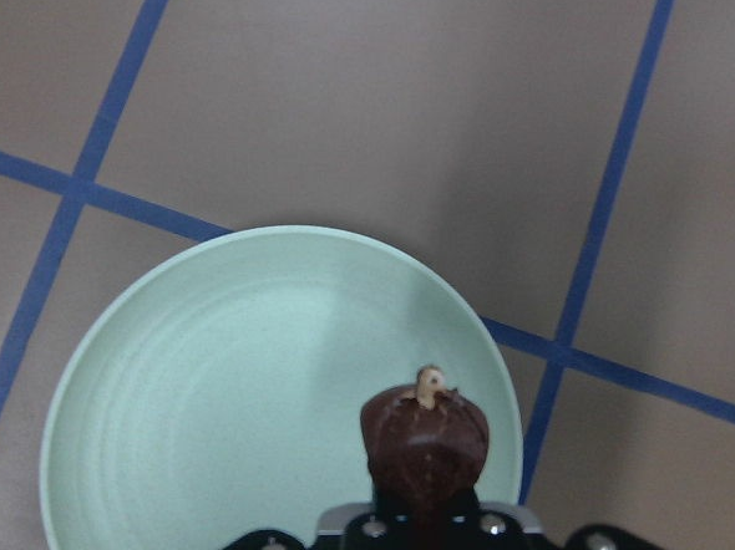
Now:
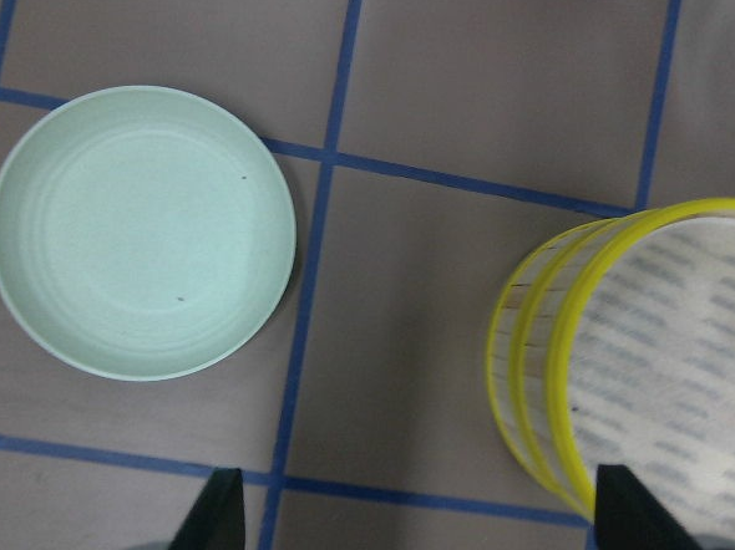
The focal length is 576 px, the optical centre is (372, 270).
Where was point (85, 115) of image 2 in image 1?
[227, 254]
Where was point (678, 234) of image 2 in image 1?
out of view
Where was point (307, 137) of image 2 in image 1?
[532, 321]
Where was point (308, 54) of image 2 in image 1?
[549, 199]
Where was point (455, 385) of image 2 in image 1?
out of view
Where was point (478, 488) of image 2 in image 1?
out of view
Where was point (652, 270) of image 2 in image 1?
out of view
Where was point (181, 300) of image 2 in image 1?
hidden
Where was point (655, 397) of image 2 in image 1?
out of view
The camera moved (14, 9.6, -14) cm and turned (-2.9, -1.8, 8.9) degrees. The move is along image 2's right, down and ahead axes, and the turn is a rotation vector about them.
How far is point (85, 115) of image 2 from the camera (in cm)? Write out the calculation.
Same point in image 1: (227, 254)
Lens distortion: small
With the camera's turn undone = (227, 254) rotated by (2.9, 1.8, -8.9) degrees = (243, 246)
Parallax in x = 243 − 85 = 158 px
Pixels from centre = 243 − 372 = -129 px
Depth = (focal length × move right − pixels from centre × move ahead) ÷ parallax = (576 × 14 − (-129) × (-14)) ÷ 158 = (8064 − 1806) ÷ 158 = 6258 ÷ 158 = 39.6 cm
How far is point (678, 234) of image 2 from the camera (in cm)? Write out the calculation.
Same point in image 1: out of view, so can't triangulate
Estimated depth ≈ 35.8 cm
